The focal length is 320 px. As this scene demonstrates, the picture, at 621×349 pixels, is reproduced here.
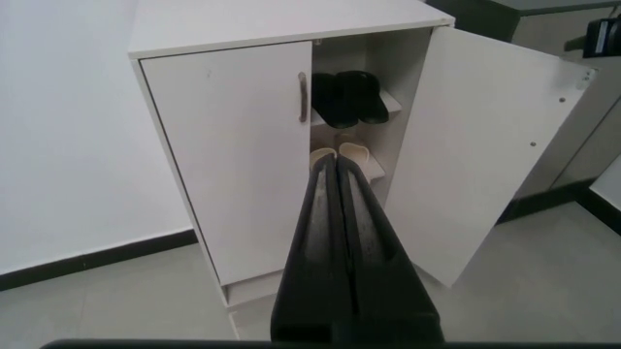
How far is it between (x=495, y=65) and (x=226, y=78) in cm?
42.3

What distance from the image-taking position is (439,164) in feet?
2.248

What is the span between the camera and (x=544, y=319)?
0.993 meters

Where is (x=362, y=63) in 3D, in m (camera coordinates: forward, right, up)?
(0.857, 0.142, 0.307)

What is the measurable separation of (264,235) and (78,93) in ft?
1.672

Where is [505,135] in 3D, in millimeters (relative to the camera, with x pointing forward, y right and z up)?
(557, 343, 75)

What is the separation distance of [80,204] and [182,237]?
31.4cm

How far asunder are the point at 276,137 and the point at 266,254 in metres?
0.367

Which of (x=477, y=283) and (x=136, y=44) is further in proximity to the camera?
(x=477, y=283)

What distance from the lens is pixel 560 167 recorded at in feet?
3.522

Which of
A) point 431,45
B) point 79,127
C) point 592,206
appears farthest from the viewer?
point 592,206

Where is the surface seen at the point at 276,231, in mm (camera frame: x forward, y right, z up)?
(766, -80, -128)

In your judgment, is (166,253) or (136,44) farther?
(166,253)

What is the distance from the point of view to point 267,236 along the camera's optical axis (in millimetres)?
766

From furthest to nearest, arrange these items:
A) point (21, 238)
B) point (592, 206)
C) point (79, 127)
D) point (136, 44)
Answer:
point (592, 206) > point (21, 238) > point (79, 127) > point (136, 44)

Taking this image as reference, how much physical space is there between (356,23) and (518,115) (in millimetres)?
307

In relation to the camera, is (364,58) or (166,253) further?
(166,253)

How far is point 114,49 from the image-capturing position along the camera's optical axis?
651 millimetres

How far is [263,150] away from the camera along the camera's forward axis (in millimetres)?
583

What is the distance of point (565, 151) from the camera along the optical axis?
1006 mm

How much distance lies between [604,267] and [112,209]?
166.0 cm

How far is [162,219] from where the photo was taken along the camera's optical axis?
1.010 meters

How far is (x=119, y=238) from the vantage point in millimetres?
1004
